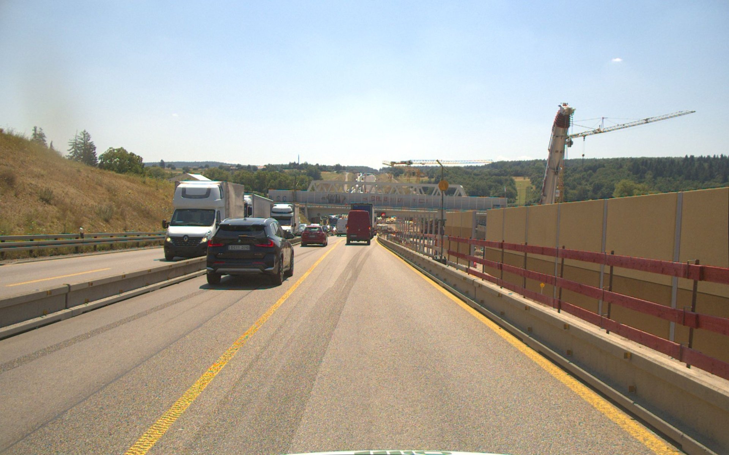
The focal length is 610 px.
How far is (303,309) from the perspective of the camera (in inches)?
430

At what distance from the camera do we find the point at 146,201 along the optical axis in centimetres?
6112

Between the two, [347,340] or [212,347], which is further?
[347,340]

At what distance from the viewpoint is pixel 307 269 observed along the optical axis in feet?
68.0

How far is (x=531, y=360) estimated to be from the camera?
23.2 feet

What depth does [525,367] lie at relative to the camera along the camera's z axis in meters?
6.74

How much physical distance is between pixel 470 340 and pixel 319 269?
13.0 m

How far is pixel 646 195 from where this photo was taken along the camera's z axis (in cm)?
1866

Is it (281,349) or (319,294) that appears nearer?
(281,349)

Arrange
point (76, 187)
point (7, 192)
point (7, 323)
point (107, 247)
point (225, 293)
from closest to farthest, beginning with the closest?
point (7, 323)
point (225, 293)
point (107, 247)
point (7, 192)
point (76, 187)

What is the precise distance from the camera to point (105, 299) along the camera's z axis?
11.0 meters

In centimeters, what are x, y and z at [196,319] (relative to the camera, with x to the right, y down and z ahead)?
(-274, 144, 963)

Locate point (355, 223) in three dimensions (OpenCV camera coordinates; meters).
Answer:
(-1.17, -0.04, 48.60)

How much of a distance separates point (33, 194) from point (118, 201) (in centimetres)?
1240

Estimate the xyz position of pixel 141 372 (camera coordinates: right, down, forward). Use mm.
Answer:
(-2337, 1448, 6244)

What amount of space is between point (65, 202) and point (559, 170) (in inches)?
1374

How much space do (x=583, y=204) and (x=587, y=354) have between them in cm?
1858

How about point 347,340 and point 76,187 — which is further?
point 76,187

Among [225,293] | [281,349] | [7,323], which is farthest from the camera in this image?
[225,293]

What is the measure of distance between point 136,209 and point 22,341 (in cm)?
4896

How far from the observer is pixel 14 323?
8.16 meters

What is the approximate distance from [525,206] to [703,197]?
16.6 m

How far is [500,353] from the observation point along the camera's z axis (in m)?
7.38
